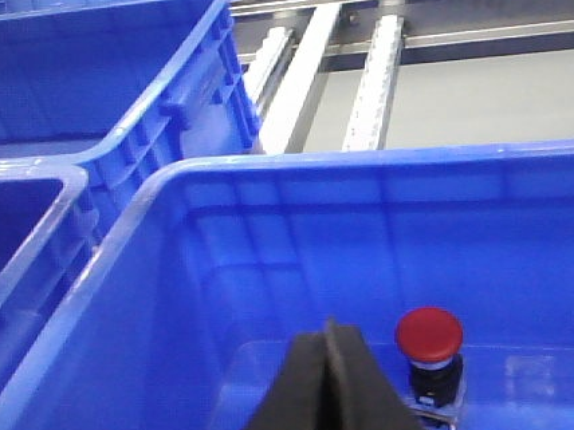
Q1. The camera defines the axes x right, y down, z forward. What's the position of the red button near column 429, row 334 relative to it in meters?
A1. [0.067, 0.078, 0.380]

